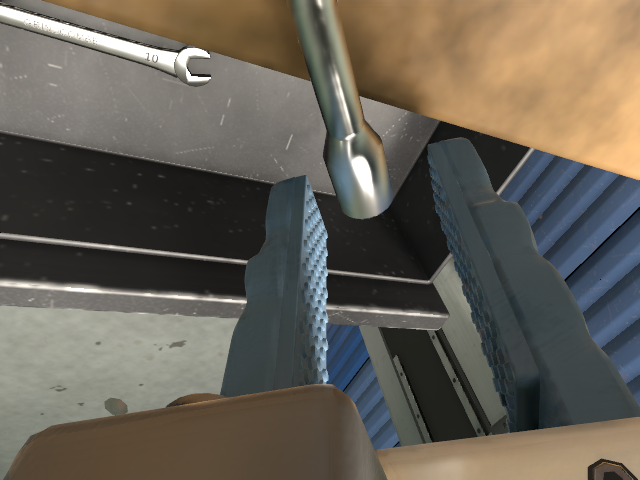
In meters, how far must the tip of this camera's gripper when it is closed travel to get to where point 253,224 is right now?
0.157

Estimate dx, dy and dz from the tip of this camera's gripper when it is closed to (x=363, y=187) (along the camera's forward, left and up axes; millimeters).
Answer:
(-4, -13, 4)

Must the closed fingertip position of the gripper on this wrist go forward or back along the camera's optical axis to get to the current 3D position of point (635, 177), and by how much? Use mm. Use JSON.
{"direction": "forward", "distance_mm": 45}

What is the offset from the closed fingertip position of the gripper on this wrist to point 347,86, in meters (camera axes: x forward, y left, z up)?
(-0.023, -0.007, 0.027)

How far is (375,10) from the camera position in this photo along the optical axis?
11.2cm

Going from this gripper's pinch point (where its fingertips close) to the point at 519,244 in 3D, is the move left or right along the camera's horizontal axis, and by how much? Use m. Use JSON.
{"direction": "right", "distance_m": 0.038}

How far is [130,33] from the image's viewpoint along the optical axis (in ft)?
0.792

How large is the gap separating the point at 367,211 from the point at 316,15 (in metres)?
0.059

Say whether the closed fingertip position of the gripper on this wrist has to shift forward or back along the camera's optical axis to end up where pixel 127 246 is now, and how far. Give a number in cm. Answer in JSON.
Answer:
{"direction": "forward", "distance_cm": 9.8}

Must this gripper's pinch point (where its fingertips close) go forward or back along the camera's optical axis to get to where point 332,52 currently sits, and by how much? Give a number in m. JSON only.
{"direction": "back", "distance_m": 0.031}

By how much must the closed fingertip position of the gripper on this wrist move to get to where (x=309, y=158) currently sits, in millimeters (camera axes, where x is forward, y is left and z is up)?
(187, 7, 47)

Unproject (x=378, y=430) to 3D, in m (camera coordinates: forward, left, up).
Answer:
(1.386, -0.181, -0.590)

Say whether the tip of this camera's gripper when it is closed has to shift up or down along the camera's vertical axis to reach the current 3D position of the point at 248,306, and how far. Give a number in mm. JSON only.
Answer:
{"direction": "down", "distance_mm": 25}

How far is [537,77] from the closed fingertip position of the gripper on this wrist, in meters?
0.077

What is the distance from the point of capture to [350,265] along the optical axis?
11.57 inches

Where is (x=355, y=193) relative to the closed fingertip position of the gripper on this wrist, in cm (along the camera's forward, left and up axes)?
(-0.3, -1.1, 0.3)

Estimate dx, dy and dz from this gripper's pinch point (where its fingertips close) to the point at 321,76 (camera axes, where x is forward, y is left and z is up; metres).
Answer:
(-0.026, -0.001, 0.029)

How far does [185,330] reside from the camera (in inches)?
63.47
